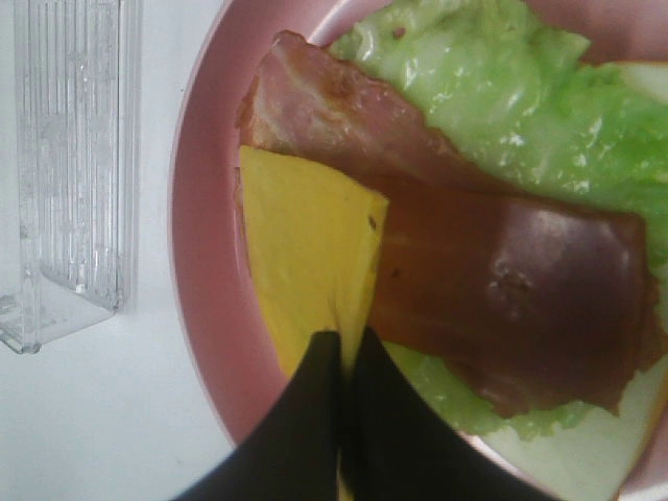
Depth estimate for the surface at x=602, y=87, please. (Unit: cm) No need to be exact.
approx. 12 centimeters
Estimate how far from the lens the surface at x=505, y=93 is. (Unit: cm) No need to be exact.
approx. 13 centimeters
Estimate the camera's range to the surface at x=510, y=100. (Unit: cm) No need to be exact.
approx. 13 centimeters
